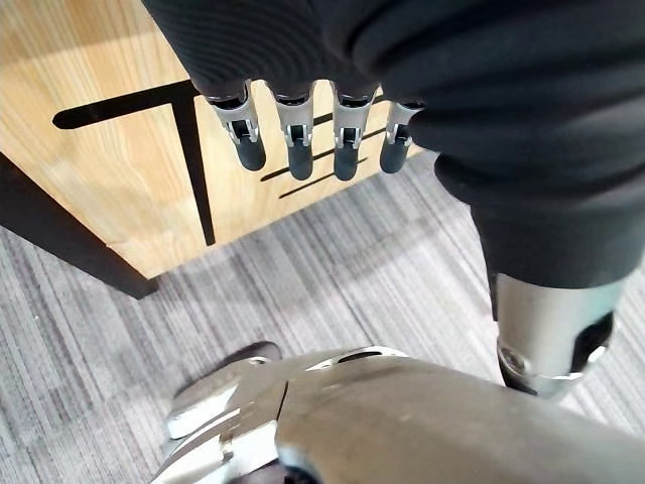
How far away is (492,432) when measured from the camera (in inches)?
3.32

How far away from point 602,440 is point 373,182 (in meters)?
0.792

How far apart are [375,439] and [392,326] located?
0.645 m

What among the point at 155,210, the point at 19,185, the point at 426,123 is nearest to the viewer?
the point at 426,123

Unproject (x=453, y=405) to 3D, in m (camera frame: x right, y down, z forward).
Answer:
(0.039, 0.049, 0.098)

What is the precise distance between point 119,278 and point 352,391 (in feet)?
1.580

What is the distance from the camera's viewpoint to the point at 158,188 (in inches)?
13.92

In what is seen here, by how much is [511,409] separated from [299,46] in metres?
0.113

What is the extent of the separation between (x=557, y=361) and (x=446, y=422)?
35 mm

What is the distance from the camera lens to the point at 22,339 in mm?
521

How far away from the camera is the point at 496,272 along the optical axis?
0.077 metres

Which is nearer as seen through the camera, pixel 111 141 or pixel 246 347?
pixel 111 141

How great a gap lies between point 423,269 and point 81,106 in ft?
2.371

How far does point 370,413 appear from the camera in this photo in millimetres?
112

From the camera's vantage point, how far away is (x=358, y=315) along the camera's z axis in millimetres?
707

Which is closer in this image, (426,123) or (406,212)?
(426,123)

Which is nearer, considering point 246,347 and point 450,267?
point 246,347

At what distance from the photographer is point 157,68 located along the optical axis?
0.235 metres

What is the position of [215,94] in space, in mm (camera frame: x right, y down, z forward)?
(-36, -49, 95)

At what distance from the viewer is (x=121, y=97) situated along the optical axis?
23.9cm

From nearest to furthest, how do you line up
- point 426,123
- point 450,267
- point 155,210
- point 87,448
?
point 426,123, point 155,210, point 87,448, point 450,267

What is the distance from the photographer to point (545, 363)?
0.085m

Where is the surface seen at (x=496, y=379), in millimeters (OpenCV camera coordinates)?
(401, 313, 745)
